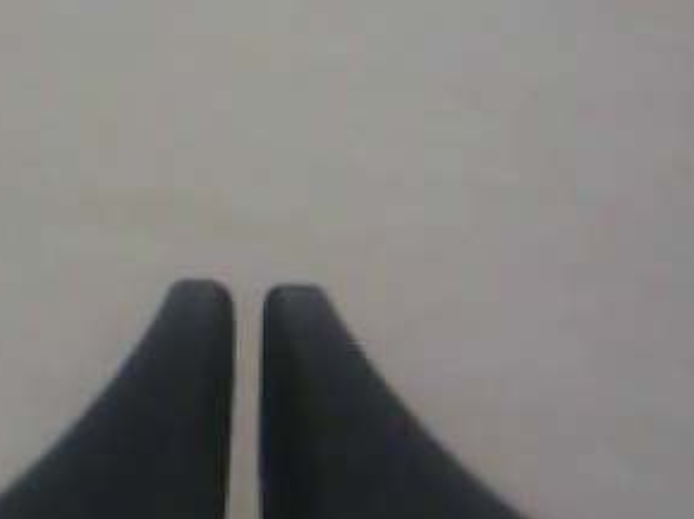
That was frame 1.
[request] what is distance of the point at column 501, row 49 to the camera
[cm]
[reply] 52.6
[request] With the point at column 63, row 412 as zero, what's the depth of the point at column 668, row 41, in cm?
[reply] 19.1
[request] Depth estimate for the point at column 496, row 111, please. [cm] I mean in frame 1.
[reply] 48.7
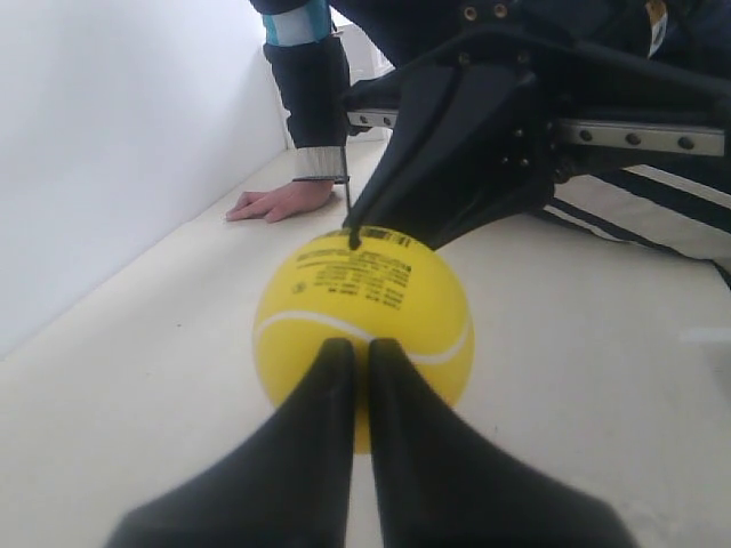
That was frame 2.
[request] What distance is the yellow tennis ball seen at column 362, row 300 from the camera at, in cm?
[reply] 13.0
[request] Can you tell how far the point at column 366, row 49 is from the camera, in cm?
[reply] 101.8
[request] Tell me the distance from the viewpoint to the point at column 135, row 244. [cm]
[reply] 76.3
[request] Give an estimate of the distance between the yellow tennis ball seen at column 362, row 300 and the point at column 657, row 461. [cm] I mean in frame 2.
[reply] 29.7
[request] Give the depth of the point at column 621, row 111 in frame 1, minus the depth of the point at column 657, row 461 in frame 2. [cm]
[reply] 15.3
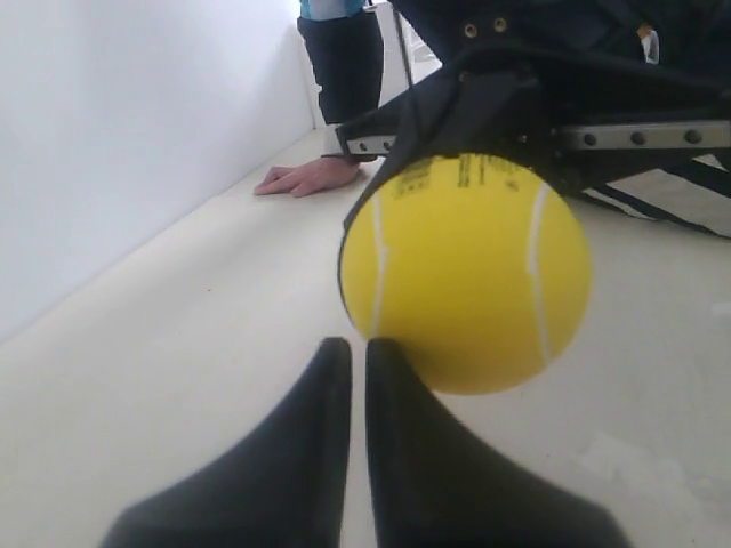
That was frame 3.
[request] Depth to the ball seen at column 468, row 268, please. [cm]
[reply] 12.5
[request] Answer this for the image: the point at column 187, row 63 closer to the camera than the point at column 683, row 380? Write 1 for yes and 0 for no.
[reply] 0
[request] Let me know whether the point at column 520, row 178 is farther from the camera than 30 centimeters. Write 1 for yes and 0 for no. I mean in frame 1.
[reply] 1
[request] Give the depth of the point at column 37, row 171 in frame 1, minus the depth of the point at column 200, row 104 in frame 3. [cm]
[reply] -38.5
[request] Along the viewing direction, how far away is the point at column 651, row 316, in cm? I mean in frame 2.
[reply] 46.7
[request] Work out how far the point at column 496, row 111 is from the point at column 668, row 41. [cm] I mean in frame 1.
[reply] 10.8
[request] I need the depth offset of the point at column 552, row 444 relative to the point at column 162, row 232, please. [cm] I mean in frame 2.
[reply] -44.9
